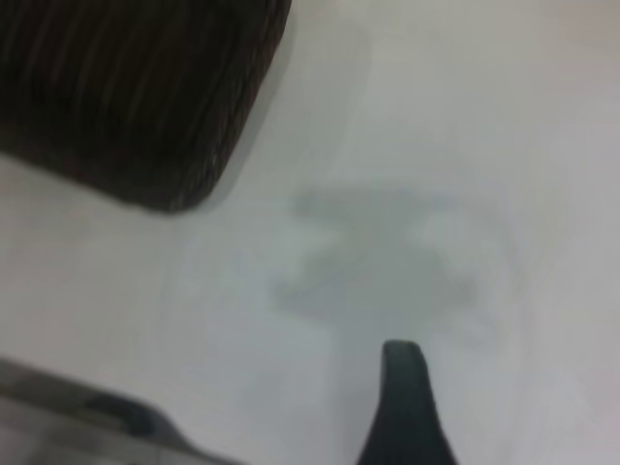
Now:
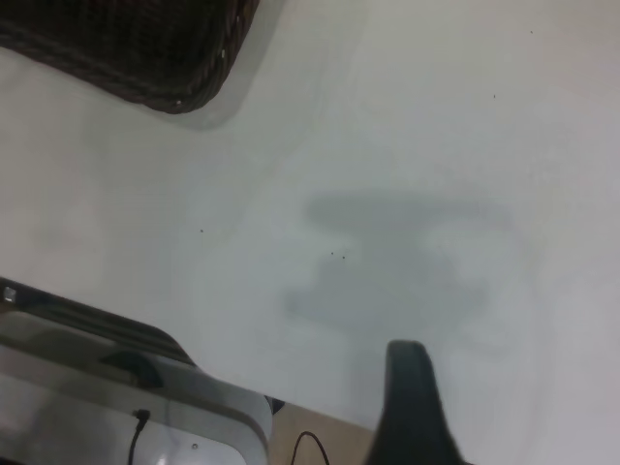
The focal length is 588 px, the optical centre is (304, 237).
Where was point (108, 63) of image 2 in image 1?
[104, 166]
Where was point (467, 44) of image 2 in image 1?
[450, 131]
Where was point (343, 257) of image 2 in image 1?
[331, 334]
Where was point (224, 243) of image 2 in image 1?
[215, 321]
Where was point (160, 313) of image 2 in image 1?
[152, 390]
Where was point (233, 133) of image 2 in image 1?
[225, 214]
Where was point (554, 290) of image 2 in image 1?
[534, 366]
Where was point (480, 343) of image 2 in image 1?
[463, 418]
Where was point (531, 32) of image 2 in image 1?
[511, 120]
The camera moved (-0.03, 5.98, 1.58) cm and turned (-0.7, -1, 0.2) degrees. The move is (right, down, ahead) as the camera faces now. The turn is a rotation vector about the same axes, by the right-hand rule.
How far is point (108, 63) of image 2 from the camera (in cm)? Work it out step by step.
Same point in image 1: (104, 166)
Lens distortion: small
Corrected for the turn = (104, 166) rotated by (0.7, 1, -0.2) degrees = (115, 160)
Parallax in y = 160 - 63 = 97 px
Pixels from centre = 160 - 237 = -77 px
Depth = (focal length * move down - pixels from centre * move ahead) / parallax = (588 * 5.98 - (-77) * 1.58) / 97 = (3516.24 - (-121.66)) / 97 = 3637.9 / 97 = 37.5 cm
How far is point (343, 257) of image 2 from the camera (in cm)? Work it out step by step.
Same point in image 1: (331, 334)
Lens distortion: small
Corrected for the turn = (331, 334) rotated by (0.7, 1, -0.2) degrees = (342, 327)
Parallax in y = 327 - 257 = 70 px
Pixels from centre = 327 - 237 = 90 px
Depth = (focal length * move down - pixels from centre * move ahead) / parallax = (588 * 5.98 - 90 * 1.58) / 70 = (3516.24 - 142.2) / 70 = 3374.04 / 70 = 48.2 cm
